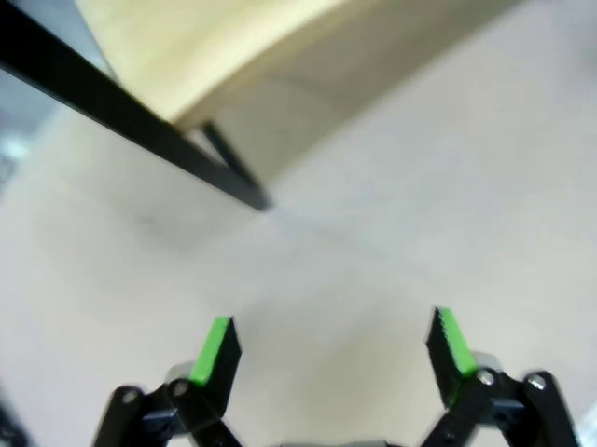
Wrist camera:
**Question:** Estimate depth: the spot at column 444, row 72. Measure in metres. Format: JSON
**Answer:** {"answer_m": 0.251}

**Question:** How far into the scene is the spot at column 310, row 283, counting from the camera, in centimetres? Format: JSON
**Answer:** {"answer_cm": 25.0}

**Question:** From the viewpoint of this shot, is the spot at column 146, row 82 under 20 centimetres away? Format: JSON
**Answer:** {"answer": true}

